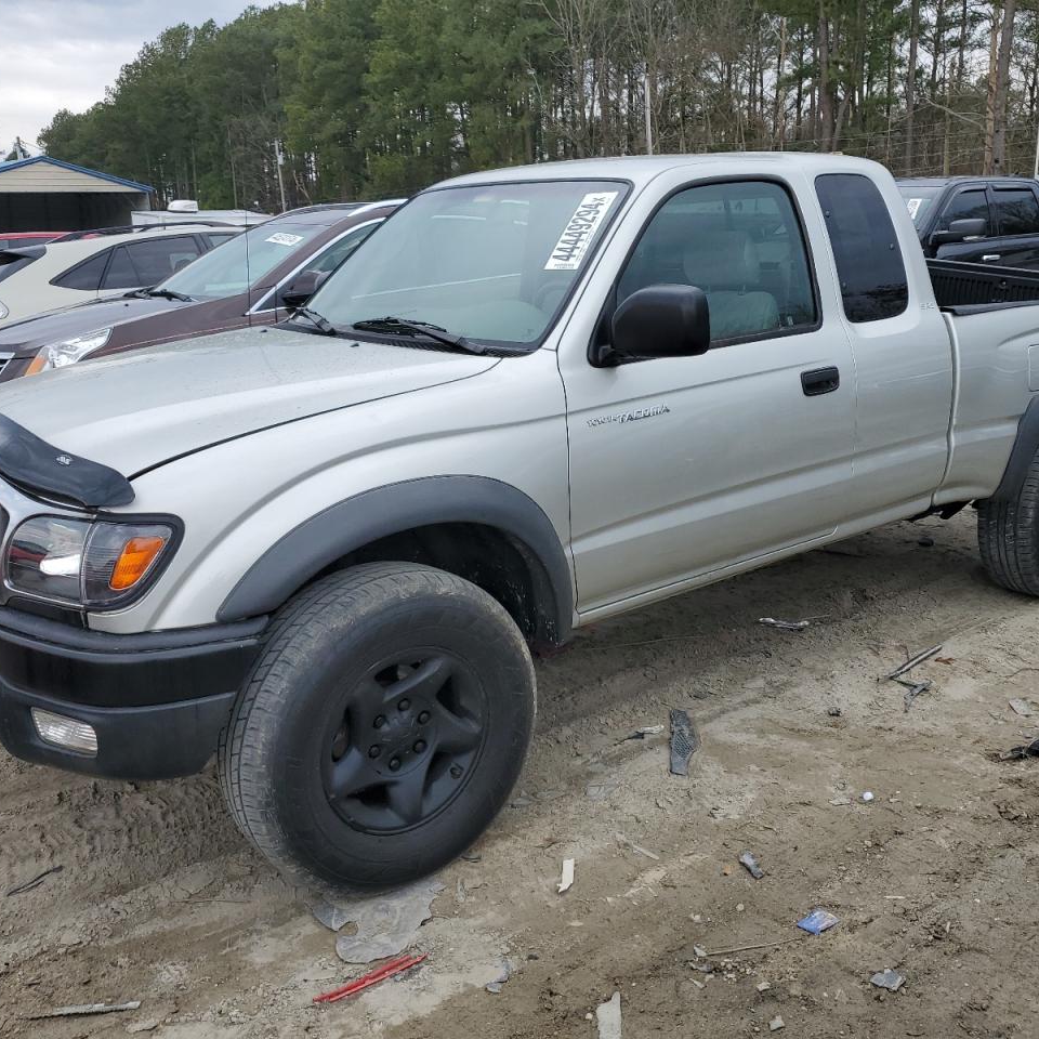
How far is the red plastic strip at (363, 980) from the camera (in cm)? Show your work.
Edges: (316, 1004), (423, 954)
Physical size: about 29.3 cm
Size in the image = sqrt((423 - 316)^2 + (1004 - 954)^2) = 118 px
Focal length: about 1170 px
Depth = focal length * physical size / size in the image = 1170 * 29.3 / 118 = 290.5 cm
